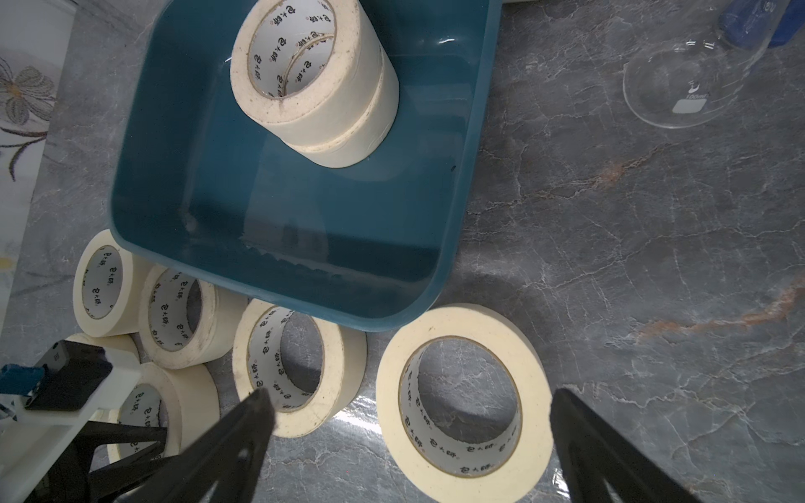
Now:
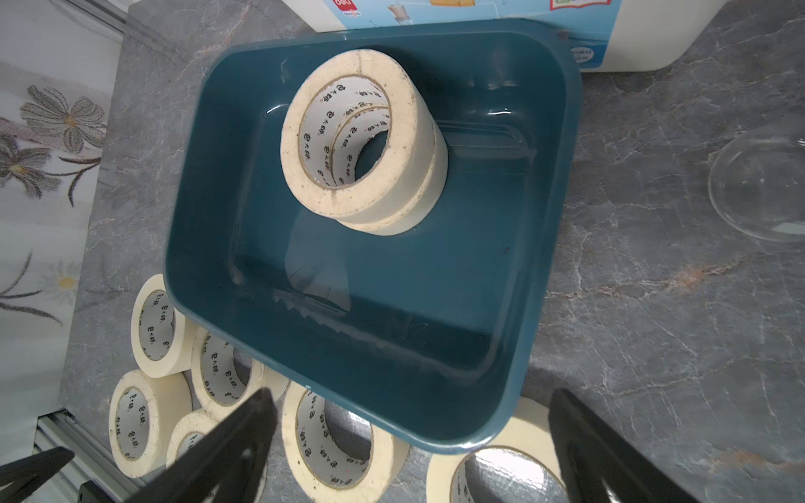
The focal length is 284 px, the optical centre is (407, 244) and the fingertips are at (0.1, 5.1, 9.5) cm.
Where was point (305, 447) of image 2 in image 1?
[257, 379]
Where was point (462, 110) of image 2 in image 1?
[412, 42]
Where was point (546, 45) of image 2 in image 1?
out of view
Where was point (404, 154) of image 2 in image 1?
[348, 57]
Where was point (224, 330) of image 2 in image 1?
[179, 261]
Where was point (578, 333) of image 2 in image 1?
[519, 237]
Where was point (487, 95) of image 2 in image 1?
[433, 24]
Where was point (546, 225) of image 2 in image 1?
[472, 118]
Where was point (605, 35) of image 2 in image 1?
out of view
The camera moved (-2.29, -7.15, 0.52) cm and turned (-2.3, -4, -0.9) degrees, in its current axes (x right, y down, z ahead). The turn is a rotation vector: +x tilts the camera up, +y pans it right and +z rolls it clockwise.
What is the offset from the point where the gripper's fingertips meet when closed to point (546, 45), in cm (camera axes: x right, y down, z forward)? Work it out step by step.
In image 1: out of view, so can't triangulate
Estimated depth ≈ 15.9 cm
Right of the camera ≈ 7.8 cm
Down from the camera ≈ -10.4 cm
From the fingertips = (right, down, depth) - fingertips = (7.8, -10.4, 15.9) - (0.1, 5.1, 9.5) = (7.7, -15.5, 6.4) cm
Between the fingers? no
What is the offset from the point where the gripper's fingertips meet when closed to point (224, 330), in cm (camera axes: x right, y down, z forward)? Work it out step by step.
In image 1: (179, 261)
Lens distortion: small
With the camera's turn undone = (179, 261) rotated by (2.3, 4, 0.9) degrees = (210, 246)
Disparity in y = 246 - 330 = -84 px
Pixels from centre = 246 - 244 = 2 px
Depth = (focal length * move down - pixels from centre * move ahead) / disparity = (284 * (-7.15) - 2 * 0.52) / (-84) = (-2030.6 - 1.04) / (-84) = -2031.64 / (-84) = 24.2 cm
Right of the camera ≈ -15.7 cm
Down from the camera ≈ 6.8 cm
From the fingertips = (right, down, depth) - fingertips = (-15.7, 6.8, 24.2) - (0.1, 5.1, 9.5) = (-15.8, 1.7, 14.7) cm
Between the fingers? no
